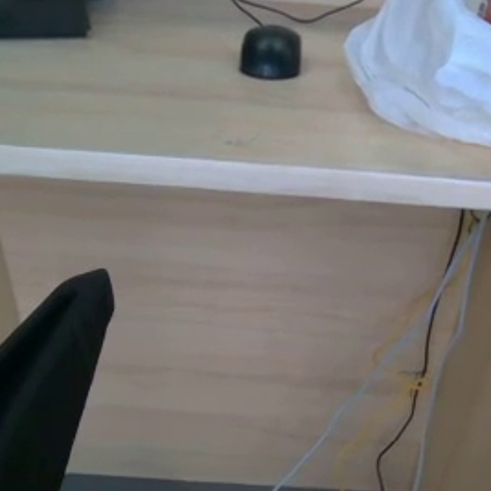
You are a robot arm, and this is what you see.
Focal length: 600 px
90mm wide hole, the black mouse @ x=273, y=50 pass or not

Yes.

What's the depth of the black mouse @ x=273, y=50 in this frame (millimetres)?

480mm.

